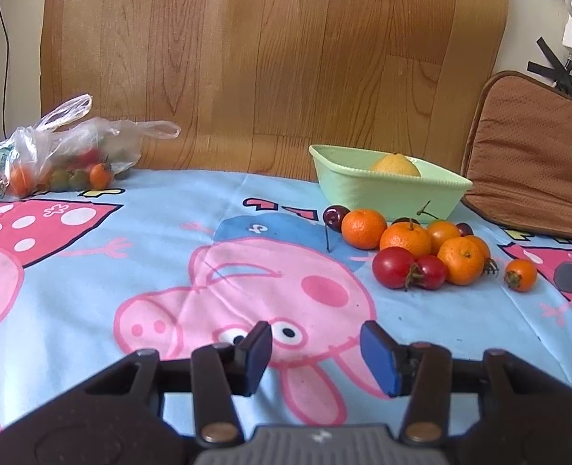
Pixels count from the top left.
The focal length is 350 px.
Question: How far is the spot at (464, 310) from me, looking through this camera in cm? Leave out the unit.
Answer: 21.1

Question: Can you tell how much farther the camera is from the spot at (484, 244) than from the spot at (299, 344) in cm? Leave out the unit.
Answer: 6.6

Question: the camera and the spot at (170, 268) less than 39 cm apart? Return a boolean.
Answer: True

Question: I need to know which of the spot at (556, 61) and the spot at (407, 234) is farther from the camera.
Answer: spot at (556, 61)

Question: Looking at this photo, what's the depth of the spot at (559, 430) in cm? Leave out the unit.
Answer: 4.3

